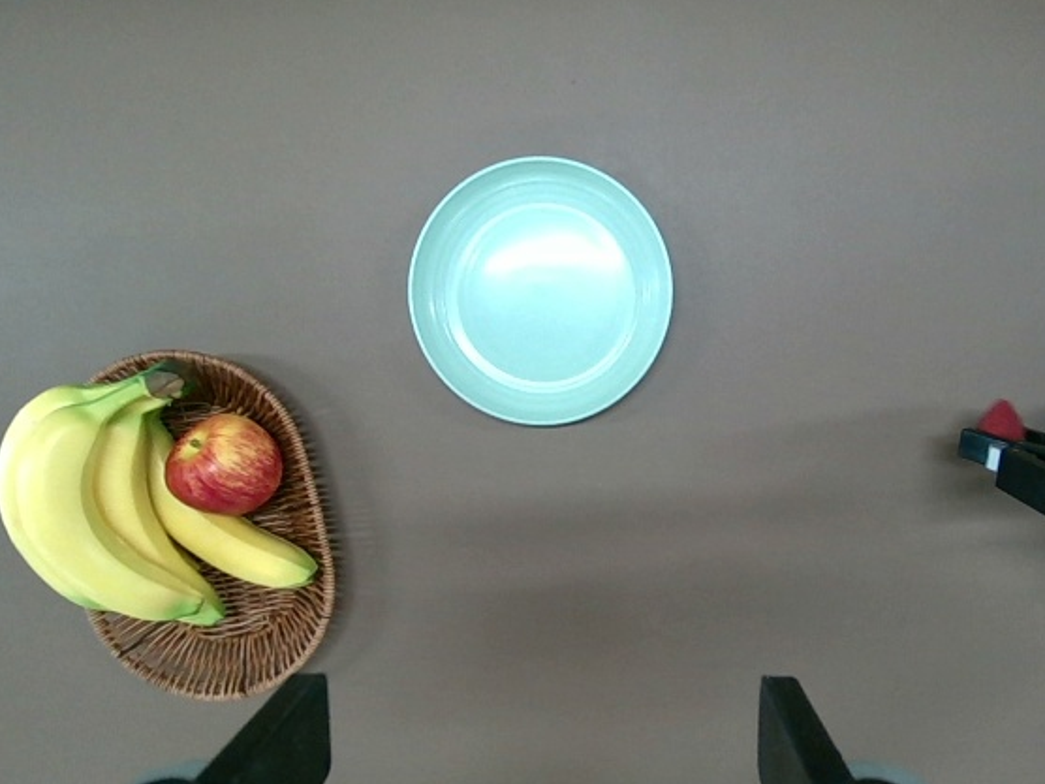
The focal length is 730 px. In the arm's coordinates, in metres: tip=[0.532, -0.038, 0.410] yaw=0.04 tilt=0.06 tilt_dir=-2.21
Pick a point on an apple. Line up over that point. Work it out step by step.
Apple: at (224, 463)
Going straight down, the gripper lands at: (599, 425)
Gap right in the image ~ -0.263 m
Gap up in the image ~ -0.013 m
Image right, in the arm's axes = (cos(yaw), sin(yaw)) = (cos(0.04), sin(0.04)) = (0.999, 0.040)
Image up, in the arm's axes = (-sin(yaw), cos(yaw)) = (-0.040, 0.999)
Move = gap right * image right + gap up * image up = -0.263 * (0.999, 0.040) + (-0.013) * (-0.040, 0.999) = (-0.262, -0.024) m
Goal = tip + move = (0.532, -0.038) + (-0.262, -0.024) = (0.270, -0.062) m
Length of the move = sqrt((-0.262)**2 + (-0.024)**2) = 0.263 m
Lined up before moving (within 0.02 m)? 0.263 >= 0.02, so no
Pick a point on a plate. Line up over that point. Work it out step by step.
Plate: at (542, 284)
Going straight down, the gripper lands at: (599, 425)
Gap right in the image ~ -0.042 m
Gap up in the image ~ 0.110 m
Image right, in the arm's axes = (cos(yaw), sin(yaw)) = (cos(0.04), sin(0.04)) = (0.999, 0.040)
Image up, in the arm's axes = (-sin(yaw), cos(yaw)) = (-0.040, 0.999)
Move = gap right * image right + gap up * image up = -0.042 * (0.999, 0.040) + 0.110 * (-0.040, 0.999) = (-0.046, 0.108) m
Goal = tip + move = (0.532, -0.038) + (-0.046, 0.108) = (0.486, 0.070) m
Length of the move = sqrt((-0.046)**2 + 0.108**2) = 0.117 m
Lined up before moving (within 0.02 m)? 0.117 >= 0.02, so no
